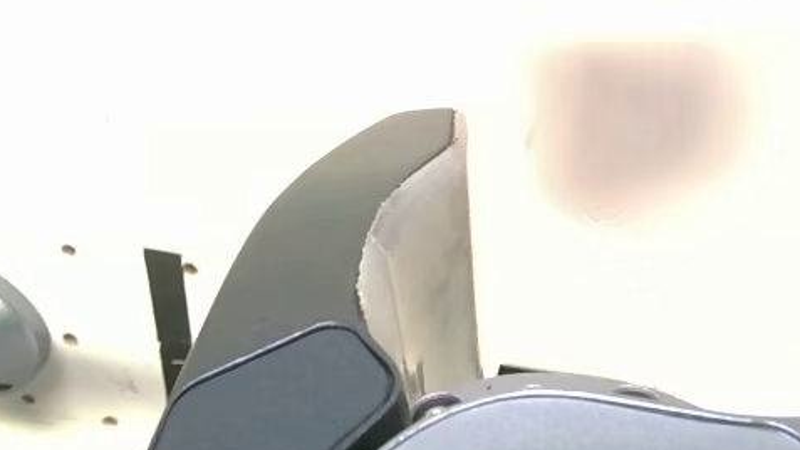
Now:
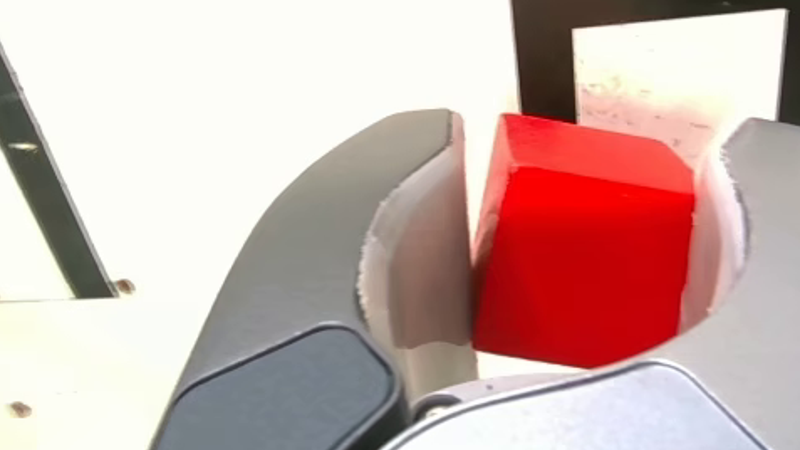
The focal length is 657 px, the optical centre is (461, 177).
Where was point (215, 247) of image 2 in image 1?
hidden
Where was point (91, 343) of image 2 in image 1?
out of view
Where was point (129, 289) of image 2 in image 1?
hidden
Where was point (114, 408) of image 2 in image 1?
out of view
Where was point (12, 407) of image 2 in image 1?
out of view
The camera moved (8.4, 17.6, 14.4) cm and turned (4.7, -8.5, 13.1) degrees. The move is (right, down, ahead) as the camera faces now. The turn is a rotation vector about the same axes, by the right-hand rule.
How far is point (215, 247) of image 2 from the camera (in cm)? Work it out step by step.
Match in image 1: hidden, so can't triangulate
Depth by eye ~ 24.9 cm
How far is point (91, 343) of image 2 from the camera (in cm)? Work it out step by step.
Match in image 1: out of view, so can't triangulate
Depth by eye ~ 27.9 cm
